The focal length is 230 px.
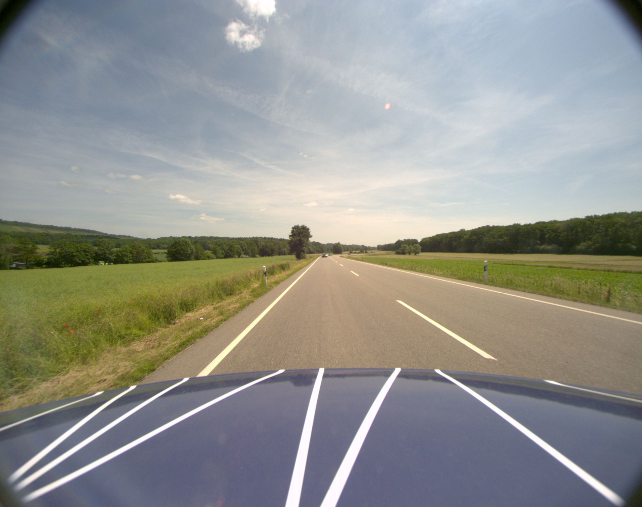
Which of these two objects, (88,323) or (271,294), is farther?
(271,294)

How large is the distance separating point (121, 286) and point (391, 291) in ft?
44.4

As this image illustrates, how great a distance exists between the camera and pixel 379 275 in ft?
51.1

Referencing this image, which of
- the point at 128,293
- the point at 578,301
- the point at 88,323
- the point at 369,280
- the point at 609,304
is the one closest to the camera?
the point at 88,323

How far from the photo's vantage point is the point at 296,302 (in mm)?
7755

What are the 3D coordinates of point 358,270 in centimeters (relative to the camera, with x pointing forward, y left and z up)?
(1975, -321, -131)

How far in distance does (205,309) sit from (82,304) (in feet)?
12.6

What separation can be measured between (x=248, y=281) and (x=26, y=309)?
8417 mm

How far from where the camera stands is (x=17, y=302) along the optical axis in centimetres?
764

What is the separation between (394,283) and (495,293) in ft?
14.1

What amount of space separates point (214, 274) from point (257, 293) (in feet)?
36.0

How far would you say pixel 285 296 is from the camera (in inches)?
346

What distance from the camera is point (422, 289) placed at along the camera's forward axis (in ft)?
31.9

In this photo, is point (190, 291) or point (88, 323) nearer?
point (88, 323)

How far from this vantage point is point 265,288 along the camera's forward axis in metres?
9.95

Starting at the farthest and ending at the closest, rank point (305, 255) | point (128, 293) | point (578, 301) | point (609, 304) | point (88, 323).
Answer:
point (305, 255) > point (128, 293) > point (578, 301) > point (609, 304) > point (88, 323)

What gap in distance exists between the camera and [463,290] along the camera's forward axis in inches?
365

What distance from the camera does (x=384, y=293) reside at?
8889mm

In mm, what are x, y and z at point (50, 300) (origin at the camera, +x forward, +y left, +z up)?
(8237, 9936, -1626)

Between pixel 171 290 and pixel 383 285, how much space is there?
31.6 feet

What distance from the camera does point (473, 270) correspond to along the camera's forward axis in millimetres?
34580

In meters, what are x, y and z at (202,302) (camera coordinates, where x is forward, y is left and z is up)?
(8.39, 4.45, -1.72)

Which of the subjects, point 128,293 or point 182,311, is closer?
point 182,311
